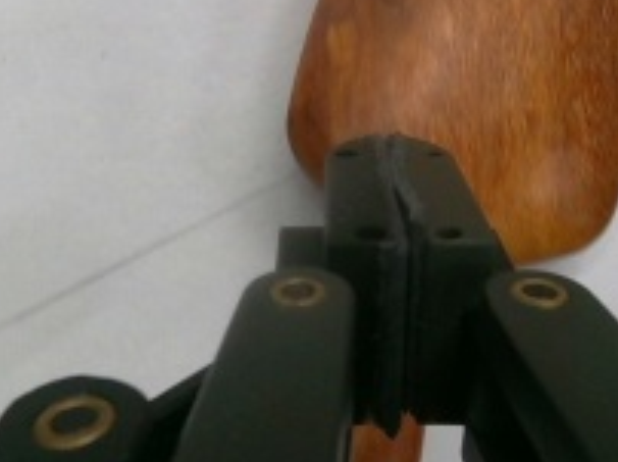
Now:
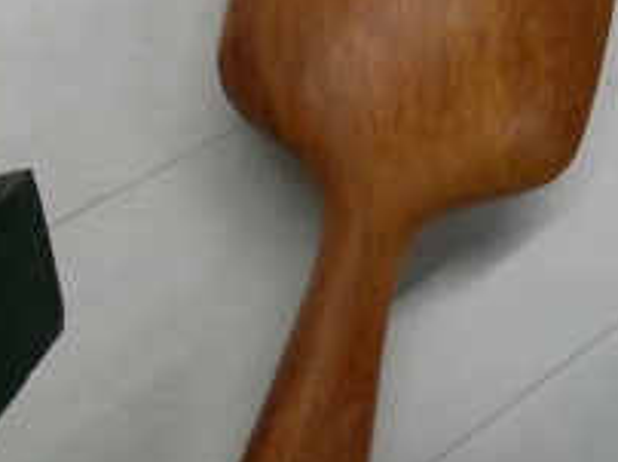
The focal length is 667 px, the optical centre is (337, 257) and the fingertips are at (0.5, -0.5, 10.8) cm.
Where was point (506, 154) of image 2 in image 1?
[549, 225]
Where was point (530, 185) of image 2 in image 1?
[567, 250]
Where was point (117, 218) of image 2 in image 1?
[181, 259]
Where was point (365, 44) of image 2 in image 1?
[427, 119]
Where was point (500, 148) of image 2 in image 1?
[544, 220]
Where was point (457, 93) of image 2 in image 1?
[508, 168]
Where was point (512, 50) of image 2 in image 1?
[558, 130]
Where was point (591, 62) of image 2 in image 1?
out of view
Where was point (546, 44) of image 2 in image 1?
[588, 125]
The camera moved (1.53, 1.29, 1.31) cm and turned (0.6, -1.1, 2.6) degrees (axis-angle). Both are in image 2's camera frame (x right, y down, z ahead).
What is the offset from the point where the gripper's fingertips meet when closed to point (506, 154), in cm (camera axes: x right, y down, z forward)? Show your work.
Match in image 1: (549, 225)
Lens distortion: small
Without the rotation = (549, 225) rotated by (-0.6, 1.1, -2.6) degrees = (562, 222)
Parallax in y = 222 - 154 = 68 px
Pixels from centre = 222 - 257 = -35 px
Depth = (focal length * move down - pixels from centre * move ahead) / parallax = (667 * 1.29 - (-35) * 1.31) / 68 = (860.43 - (-45.85)) / 68 = 906.28 / 68 = 13.3 cm
Right of the camera = (x - centre x) * depth / focal length = (506 - 337) * 13.3 / 667 = 3.4 cm
Down from the camera = (y - centre y) * depth / focal length = (154 - 257) * 13.3 / 667 = -2.1 cm
Offset = (right, down, depth) - fingertips = (3.4, -2.1, 13.3) - (0.5, -0.5, 10.8) = (2.9, -1.6, 2.5) cm
Between the fingers? no
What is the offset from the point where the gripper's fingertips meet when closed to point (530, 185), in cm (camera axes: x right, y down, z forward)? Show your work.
Match in image 1: (567, 250)
Lens distortion: small
Without the rotation = (567, 250) rotated by (-0.6, 1.1, -2.6) degrees = (581, 246)
Parallax in y = 246 - 185 = 61 px
Pixels from centre = 246 - 257 = -11 px
Depth = (focal length * move down - pixels from centre * move ahead) / parallax = (667 * 1.29 - (-11) * 1.31) / 61 = (860.43 - (-14.41)) / 61 = 874.84 / 61 = 14.3 cm
Right of the camera = (x - centre x) * depth / focal length = (530 - 337) * 14.3 / 667 = 4.1 cm
Down from the camera = (y - centre y) * depth / focal length = (185 - 257) * 14.3 / 667 = -1.5 cm
Offset = (right, down, depth) - fingertips = (4.1, -1.5, 14.3) - (0.5, -0.5, 10.8) = (3.6, -1.0, 3.5) cm
Between the fingers? no
